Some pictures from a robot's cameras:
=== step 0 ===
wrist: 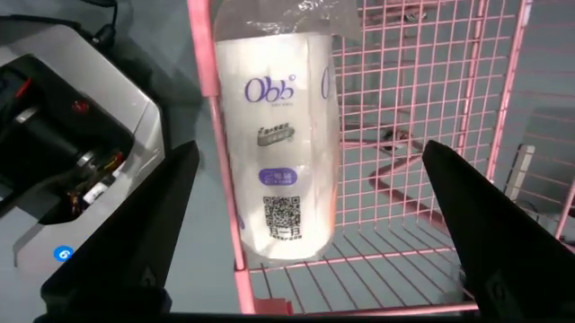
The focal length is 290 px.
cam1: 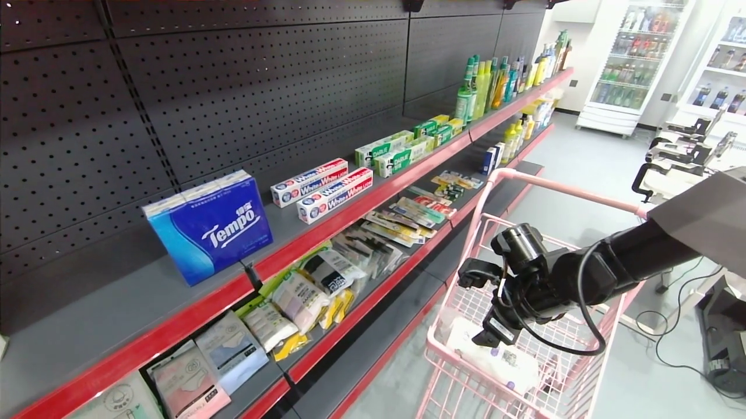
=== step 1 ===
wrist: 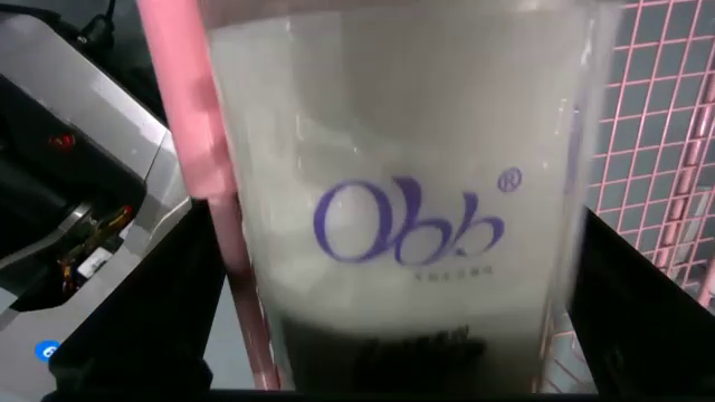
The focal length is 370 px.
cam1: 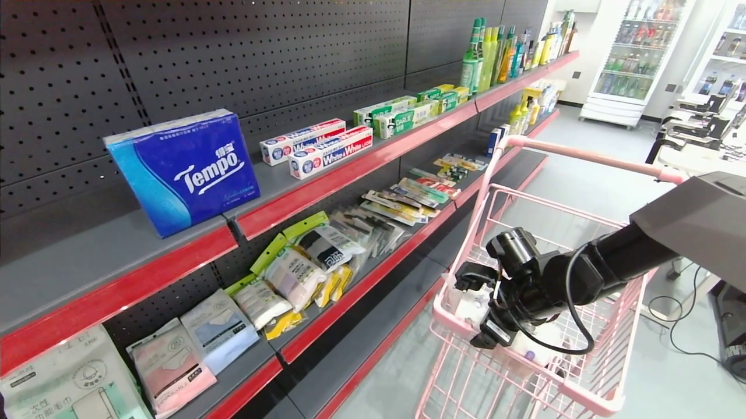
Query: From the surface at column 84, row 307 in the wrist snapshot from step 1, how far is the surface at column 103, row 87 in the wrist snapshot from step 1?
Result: 38.0 cm
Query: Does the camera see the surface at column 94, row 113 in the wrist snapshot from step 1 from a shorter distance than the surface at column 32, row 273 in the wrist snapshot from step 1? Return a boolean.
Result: true
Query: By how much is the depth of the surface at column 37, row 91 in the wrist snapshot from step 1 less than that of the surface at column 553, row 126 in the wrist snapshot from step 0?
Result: 78.9 cm
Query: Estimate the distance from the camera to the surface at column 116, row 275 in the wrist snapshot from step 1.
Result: 60.0 cm
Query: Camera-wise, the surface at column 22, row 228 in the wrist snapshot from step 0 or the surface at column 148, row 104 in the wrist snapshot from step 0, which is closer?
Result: the surface at column 148, row 104 in the wrist snapshot from step 0
